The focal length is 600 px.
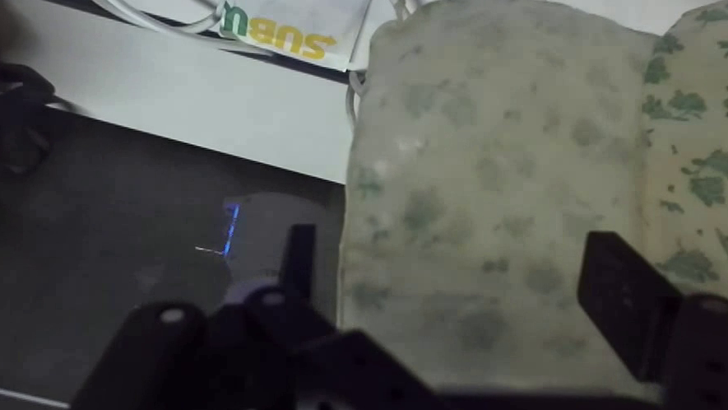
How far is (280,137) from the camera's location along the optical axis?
0.68 metres

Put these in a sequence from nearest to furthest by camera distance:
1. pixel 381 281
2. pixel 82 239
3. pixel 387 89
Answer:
pixel 381 281 < pixel 387 89 < pixel 82 239

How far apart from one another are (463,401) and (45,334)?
0.62 meters

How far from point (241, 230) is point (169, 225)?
0.08 metres

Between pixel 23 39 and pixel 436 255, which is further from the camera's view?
pixel 23 39

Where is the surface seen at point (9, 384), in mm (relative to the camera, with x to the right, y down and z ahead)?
(-345, 175, 580)

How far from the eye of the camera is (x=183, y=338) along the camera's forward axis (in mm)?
105

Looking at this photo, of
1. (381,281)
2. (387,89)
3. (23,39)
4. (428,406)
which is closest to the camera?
(428,406)

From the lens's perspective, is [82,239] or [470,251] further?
[82,239]

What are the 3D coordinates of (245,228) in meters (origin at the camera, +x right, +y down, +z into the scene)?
(-0.141, 0.028, 0.715)

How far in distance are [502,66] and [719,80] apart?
3.43 inches

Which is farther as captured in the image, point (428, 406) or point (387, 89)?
point (387, 89)

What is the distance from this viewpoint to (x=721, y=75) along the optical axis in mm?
241

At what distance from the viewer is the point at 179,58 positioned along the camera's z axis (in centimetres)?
60.1

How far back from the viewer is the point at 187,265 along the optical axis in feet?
2.24

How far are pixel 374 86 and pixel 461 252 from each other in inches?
2.91

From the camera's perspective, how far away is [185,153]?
29.13 inches

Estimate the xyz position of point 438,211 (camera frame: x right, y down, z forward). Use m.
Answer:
(0.025, 0.002, 0.208)

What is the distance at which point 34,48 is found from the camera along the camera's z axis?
0.61 metres

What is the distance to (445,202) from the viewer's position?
208 millimetres

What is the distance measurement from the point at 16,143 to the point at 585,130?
25.00 inches

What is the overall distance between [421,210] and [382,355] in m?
0.12

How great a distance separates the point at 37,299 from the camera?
62.0cm
